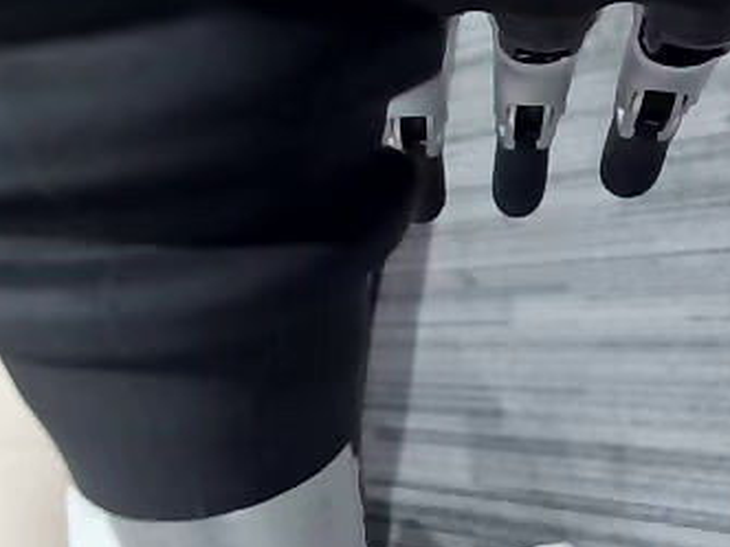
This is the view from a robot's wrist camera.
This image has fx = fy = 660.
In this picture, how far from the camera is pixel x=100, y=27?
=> Its depth is about 0.047 m.
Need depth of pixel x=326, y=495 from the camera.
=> Estimated at 0.068 m.
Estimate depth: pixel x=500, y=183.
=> Depth: 0.189 m.
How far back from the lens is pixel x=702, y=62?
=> Estimated at 0.129 m.
